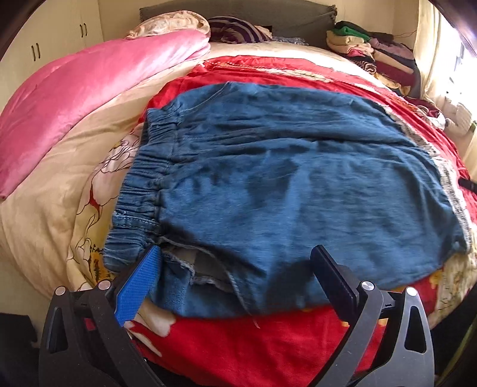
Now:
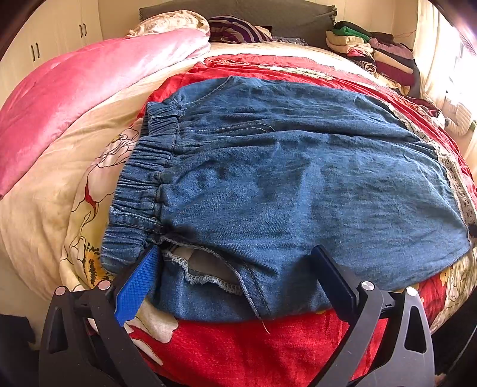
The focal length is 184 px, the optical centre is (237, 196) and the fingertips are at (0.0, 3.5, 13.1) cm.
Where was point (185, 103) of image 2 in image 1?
[183, 110]
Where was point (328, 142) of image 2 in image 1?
[317, 149]
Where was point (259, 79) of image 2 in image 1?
[256, 84]
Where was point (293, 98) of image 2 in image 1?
[288, 103]
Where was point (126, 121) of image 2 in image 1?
[127, 125]
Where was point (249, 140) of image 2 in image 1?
[241, 149]
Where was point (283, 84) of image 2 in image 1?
[279, 89]
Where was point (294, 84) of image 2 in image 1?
[290, 89]
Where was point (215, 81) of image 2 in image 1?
[212, 87]
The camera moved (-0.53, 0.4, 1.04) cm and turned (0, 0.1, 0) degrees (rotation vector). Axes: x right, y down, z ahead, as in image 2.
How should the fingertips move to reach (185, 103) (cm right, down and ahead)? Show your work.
Match in image 1: (183, 110)
Lens distortion: too large to triangulate
Estimated depth ≈ 19.3 cm
Right of the camera ≈ -6.1 cm
Down from the camera ≈ -11.1 cm
From the fingertips = (right, down, depth) - fingertips = (-6.1, -11.1, 19.3) - (0.0, 3.5, 13.1) = (-6.1, -14.6, 6.2) cm
Would closing now pinch that exact spot? no
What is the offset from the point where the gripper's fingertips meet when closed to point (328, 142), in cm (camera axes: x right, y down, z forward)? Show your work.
Match in image 1: (317, 149)
Lens distortion: noticeable, but triangulation still works here
Without the rotation = (317, 149) rotated by (0, -0.1, 0) degrees = (317, 149)
Parallax in x = 317 - 328 = -11 px
Pixels from centre = 317 - 237 = 80 px
Depth = (focal length · move right - pixels from centre · move ahead) / parallax = (184 · (-0.53) - 80 · 1.04) / (-11) = (-97.52 - 83.2) / (-11) = -180.72 / (-11) = 16.4 cm
Right of the camera ≈ 9.2 cm
Down from the camera ≈ -5.5 cm
From the fingertips = (right, down, depth) - fingertips = (9.2, -5.5, 16.4) - (0.0, 3.5, 13.1) = (9.2, -9.0, 3.3) cm
Would closing now pinch that exact spot? no
